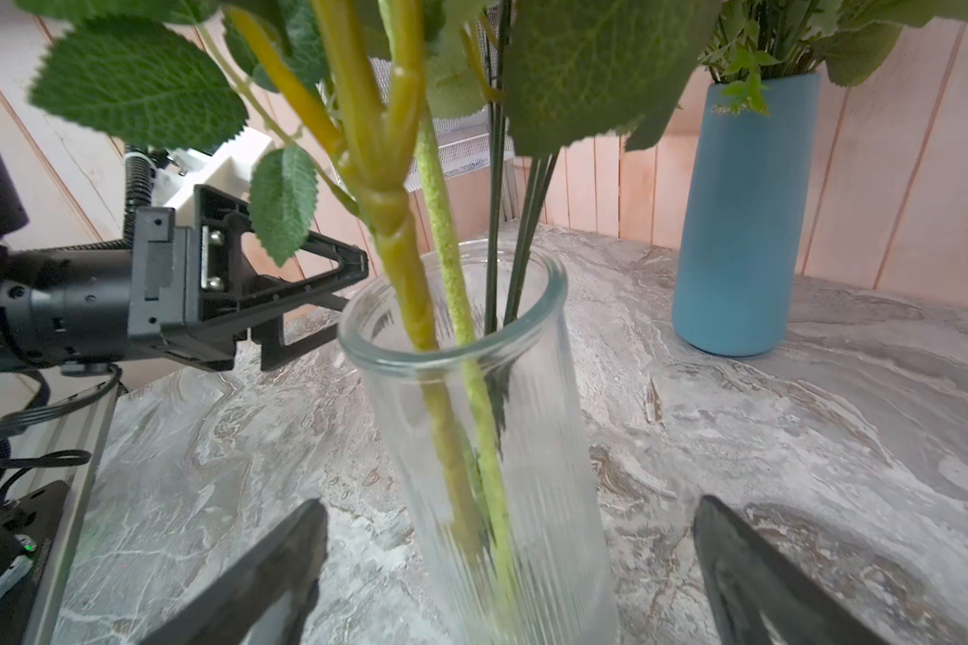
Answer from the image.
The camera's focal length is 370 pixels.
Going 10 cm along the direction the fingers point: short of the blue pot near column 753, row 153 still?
yes

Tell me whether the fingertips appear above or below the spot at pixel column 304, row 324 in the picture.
below

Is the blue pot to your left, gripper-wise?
no

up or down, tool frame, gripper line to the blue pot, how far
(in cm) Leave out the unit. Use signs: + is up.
+5.9

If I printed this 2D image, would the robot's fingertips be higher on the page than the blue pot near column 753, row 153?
no

